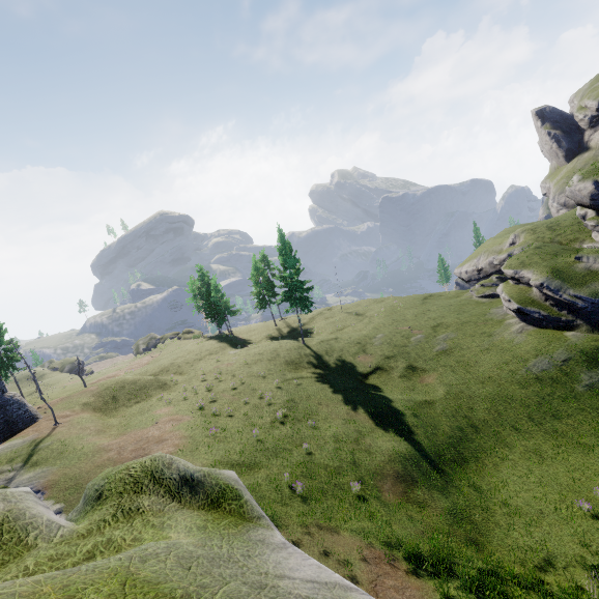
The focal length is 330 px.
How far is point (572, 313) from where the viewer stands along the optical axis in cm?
2929

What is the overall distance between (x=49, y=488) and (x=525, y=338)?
127 feet

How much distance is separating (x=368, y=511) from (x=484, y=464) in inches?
397

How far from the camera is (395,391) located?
100 ft

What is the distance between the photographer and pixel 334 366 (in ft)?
120

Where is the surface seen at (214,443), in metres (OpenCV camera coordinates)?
(-5.58, 9.44, 21.57)

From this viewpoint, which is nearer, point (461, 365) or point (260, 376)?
point (461, 365)

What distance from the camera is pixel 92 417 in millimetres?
30057

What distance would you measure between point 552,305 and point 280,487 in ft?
97.4

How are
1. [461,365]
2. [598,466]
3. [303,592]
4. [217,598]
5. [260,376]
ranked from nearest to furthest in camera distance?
[217,598]
[303,592]
[598,466]
[461,365]
[260,376]

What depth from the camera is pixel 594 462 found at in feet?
64.5

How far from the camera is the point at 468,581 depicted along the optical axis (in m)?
12.7

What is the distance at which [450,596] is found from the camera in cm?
1225

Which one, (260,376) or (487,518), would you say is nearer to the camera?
(487,518)

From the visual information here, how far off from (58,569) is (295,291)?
37426 mm

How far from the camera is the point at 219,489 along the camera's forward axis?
12.2ft

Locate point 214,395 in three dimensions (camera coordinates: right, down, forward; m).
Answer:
(-7.86, 8.92, 30.48)

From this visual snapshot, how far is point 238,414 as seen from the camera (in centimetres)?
2729

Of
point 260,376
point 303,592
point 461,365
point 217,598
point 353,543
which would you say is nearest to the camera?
point 217,598

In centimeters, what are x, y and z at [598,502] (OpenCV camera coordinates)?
(1579, 1076, 1715)

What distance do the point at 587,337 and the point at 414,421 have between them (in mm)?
16528

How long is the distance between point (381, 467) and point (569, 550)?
9.37 metres
